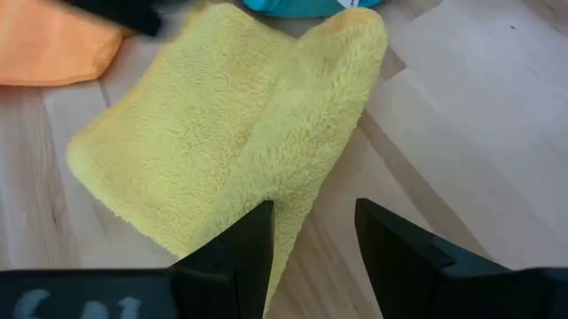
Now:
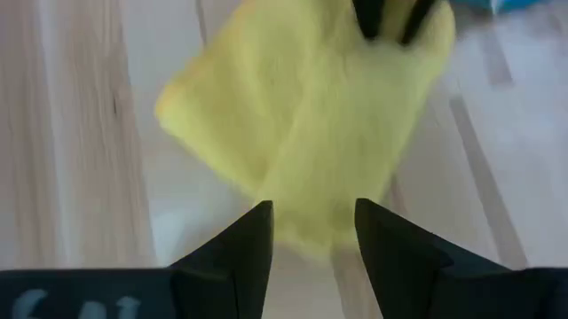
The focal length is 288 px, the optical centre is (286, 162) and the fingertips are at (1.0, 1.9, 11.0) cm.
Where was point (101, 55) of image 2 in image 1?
[40, 172]
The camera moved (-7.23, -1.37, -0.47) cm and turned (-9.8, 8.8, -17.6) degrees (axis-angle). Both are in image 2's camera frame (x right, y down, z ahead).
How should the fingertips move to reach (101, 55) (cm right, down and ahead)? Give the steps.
Same point in image 1: (40, 172)
Lens distortion: small
With the camera's turn undone = (40, 172) rotated by (9.8, -8.8, 17.6) degrees = (-40, 22)
Parallax in x = -40 - 101 = -141 px
Pixels from centre = -40 - 286 = -326 px
Depth = (focal length * move right - pixels from centre * move ahead) / parallax = (288 * (-7.23) - (-326) * (-0.47)) / (-141) = (-2082.24 - 153.22) / (-141) = -2235.46 / (-141) = 15.9 cm
Right of the camera ≈ -10.4 cm
Down from the camera ≈ -6.0 cm
From the fingertips = (right, down, depth) - fingertips = (-10.4, -6.0, 15.9) - (1.0, 1.9, 11.0) = (-11.4, -7.9, 4.9) cm
Would closing now pinch that exact spot? no
